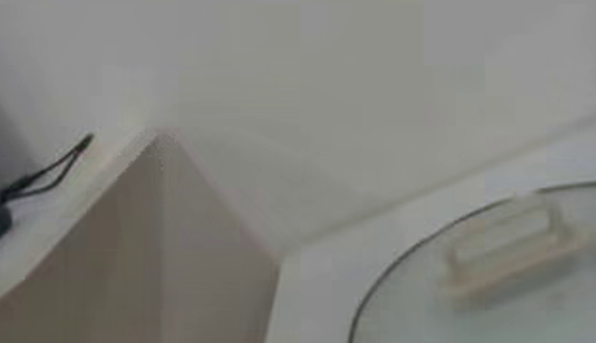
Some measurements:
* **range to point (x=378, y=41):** 64.5 cm
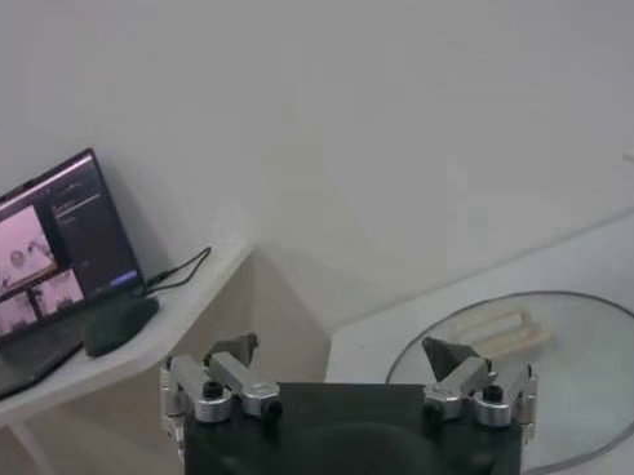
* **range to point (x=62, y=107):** 67.9 cm
